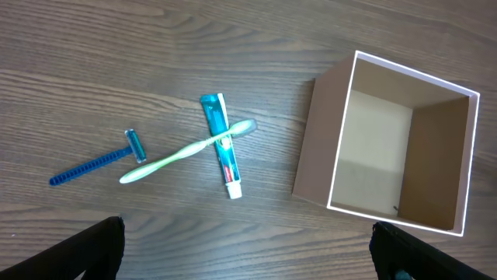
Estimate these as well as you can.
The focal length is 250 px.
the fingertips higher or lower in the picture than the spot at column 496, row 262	Higher.
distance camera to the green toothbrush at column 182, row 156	334 millimetres.
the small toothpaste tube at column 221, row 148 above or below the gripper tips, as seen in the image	Above.
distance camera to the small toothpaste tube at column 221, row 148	337 millimetres.
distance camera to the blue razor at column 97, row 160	313 millimetres.
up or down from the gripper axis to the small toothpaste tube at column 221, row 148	Down.
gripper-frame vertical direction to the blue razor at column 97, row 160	Down.
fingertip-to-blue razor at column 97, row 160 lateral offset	Left 190 millimetres.
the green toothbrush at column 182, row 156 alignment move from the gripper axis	Left 87 millimetres / down 93 millimetres.
